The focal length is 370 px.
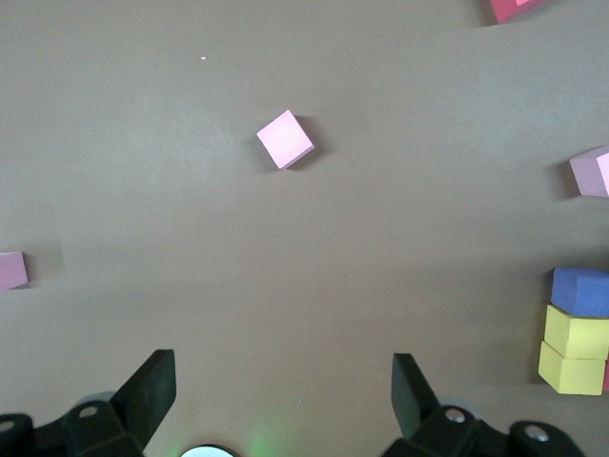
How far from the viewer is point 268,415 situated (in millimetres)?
682

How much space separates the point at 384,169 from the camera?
58.9 centimetres

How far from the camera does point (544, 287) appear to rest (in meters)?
0.60

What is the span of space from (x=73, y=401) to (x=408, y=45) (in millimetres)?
884

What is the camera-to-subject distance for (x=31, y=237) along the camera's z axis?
2.199 ft

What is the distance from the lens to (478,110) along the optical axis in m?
0.56

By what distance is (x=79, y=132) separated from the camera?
629 mm

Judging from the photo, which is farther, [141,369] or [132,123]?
[132,123]

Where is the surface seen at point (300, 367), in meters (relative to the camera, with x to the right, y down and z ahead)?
(-0.013, 0.241, 0.660)

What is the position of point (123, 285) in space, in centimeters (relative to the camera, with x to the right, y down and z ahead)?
(-33.5, 9.5, 66.8)

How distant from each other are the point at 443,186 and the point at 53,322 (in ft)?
2.46

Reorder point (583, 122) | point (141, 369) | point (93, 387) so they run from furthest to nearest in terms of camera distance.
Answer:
point (93, 387)
point (583, 122)
point (141, 369)

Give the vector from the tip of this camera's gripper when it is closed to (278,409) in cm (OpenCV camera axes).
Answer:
(-4.3, 26.5, 51.4)

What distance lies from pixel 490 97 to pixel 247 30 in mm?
389

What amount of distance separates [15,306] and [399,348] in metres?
0.72

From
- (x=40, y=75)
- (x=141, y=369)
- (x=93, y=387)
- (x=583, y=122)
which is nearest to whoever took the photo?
(x=141, y=369)

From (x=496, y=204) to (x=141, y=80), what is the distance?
610mm

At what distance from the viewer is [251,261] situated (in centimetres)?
63.6

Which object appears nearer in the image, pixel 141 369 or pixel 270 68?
pixel 141 369

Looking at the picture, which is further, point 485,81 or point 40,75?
point 40,75

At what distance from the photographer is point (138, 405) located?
0.12 m

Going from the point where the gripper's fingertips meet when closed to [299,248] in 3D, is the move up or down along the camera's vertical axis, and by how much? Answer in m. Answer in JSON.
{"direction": "up", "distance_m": 0.036}

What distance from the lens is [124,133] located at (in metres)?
0.62

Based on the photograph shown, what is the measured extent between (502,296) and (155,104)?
65.7 cm

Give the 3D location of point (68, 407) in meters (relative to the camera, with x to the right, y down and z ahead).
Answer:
(-0.471, 0.344, 0.722)

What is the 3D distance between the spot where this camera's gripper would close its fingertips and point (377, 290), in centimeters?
47.8

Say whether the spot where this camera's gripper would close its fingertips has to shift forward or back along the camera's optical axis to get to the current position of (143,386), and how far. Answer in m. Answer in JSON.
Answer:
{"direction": "back", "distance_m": 0.042}
